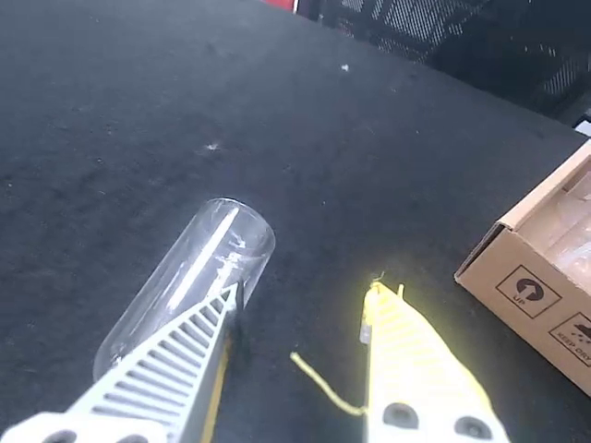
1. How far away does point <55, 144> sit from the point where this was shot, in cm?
Point <55, 144> sits about 24.7 cm away.
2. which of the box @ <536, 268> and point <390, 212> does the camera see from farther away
Point <390, 212> is the farther one.
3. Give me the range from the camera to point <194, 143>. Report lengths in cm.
It's 26.7 cm away.
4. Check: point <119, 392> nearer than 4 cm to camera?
no
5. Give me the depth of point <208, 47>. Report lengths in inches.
The depth is 13.2 in.
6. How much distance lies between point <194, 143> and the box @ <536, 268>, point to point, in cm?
Around 20.1 cm, point to point.
